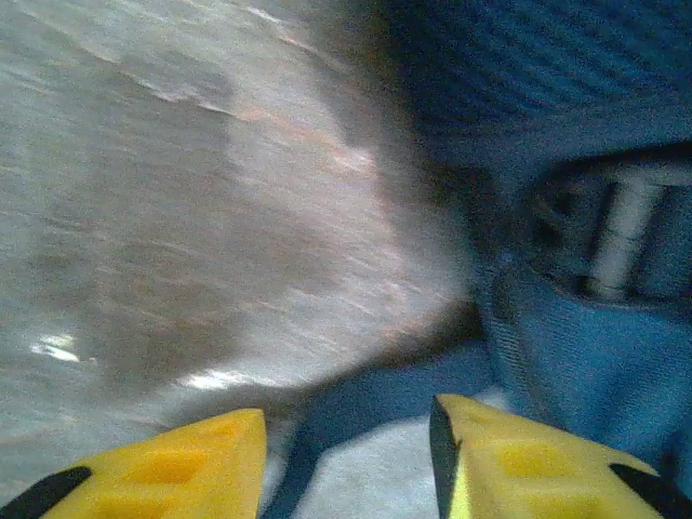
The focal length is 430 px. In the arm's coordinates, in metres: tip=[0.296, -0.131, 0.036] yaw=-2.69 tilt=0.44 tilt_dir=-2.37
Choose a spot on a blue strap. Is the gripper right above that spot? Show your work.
Blue strap: pixel (368, 390)
Spot straight below the gripper: (307, 359)
Gap right in the image ≈ 0.017 m
Gap up in the image ≈ -0.014 m
Image right, in the arm's axes = (cos(yaw), sin(yaw)) = (cos(-2.69), sin(-2.69)) = (-0.900, -0.436)
Image up, in the arm's axes = (-sin(yaw), cos(yaw)) = (0.436, -0.900)
Move = gap right * image right + gap up * image up = 0.017 * (-0.900, -0.436) + (-0.014) * (0.436, -0.900) = (-0.021, 0.005) m
New position = tip + move = (0.296, -0.131) + (-0.021, 0.005) = (0.275, -0.126) m
Length of the move = sqrt((-0.021)^2 + 0.005^2) = 0.022 m
Lined up (within 0.02 m)? 0.022 >= 0.02, so no
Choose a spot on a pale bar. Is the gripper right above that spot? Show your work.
Pale bar: pixel (621, 233)
Spot straight below the gripper: (307, 359)
Gap right in the image ≈ 0.055 m
Gap up in the image ≈ 0.039 m
Image right, in the arm's axes = (cos(yaw), sin(yaw)) = (cos(-2.69), sin(-2.69)) = (-0.900, -0.436)
Image up, in the arm's axes = (-sin(yaw), cos(yaw)) = (0.436, -0.900)
Move = gap right * image right + gap up * image up = 0.055 * (-0.900, -0.436) + 0.039 * (0.436, -0.900) = (-0.032, -0.059) m
New position = tip + move = (0.296, -0.131) + (-0.032, -0.059) = (0.264, -0.190) m
Length of the move = sqrt((-0.032)^2 + (-0.059)^2) = 0.067 m
Lined up (within 0.02 m)? 0.067 >= 0.02, so no
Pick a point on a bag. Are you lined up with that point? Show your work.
Bag: pixel (585, 356)
Spot straight below the gripper: (307, 359)
Gap right in the image ≈ 0.066 m
Gap up in the image ≈ 0.001 m
Image right, in the arm's axes = (cos(yaw), sin(yaw)) = (cos(-2.69), sin(-2.69)) = (-0.900, -0.436)
Image up, in the arm's axes = (-sin(yaw), cos(yaw)) = (0.436, -0.900)
Move = gap right * image right + gap up * image up = 0.066 * (-0.900, -0.436) + 0.001 * (0.436, -0.900) = (-0.059, -0.030) m
New position = tip + move = (0.296, -0.131) + (-0.059, -0.030) = (0.237, -0.161) m
Length of the move = sqrt((-0.059)^2 + (-0.030)^2) = 0.066 m
Lined up (within 0.02 m)? 0.066 >= 0.02, so no
